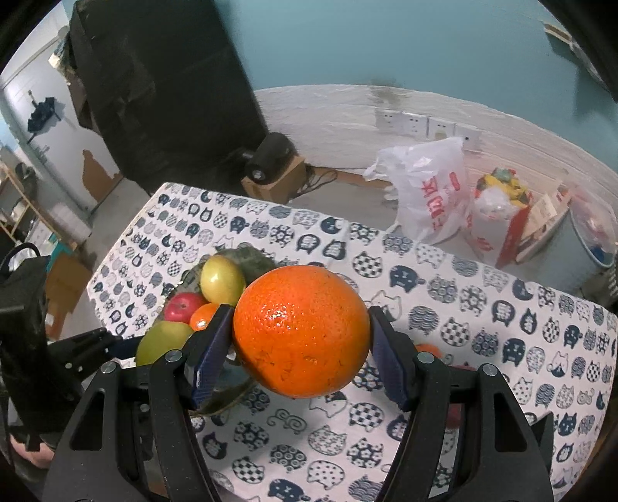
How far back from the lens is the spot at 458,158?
535 millimeters
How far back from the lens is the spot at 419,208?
607 millimeters
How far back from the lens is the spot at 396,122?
628 millimeters
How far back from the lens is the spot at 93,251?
1406 millimeters
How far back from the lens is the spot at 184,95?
587 millimeters
